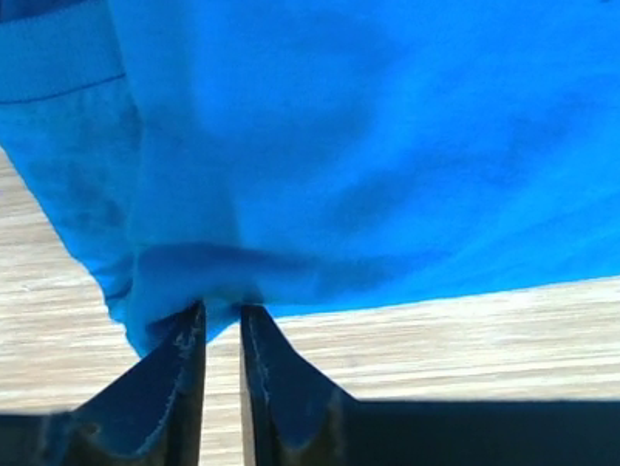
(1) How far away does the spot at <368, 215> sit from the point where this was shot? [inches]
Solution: Roughly 5.6 in from the viewpoint.
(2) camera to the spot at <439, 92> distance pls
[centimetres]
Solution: I'd say 12.5 cm.
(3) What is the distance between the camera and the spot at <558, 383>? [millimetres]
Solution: Maybe 217 mm.
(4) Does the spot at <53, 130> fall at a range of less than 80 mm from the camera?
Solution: No.
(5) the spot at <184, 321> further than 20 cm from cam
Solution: No.
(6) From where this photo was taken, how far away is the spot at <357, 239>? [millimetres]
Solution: It's about 148 mm away.
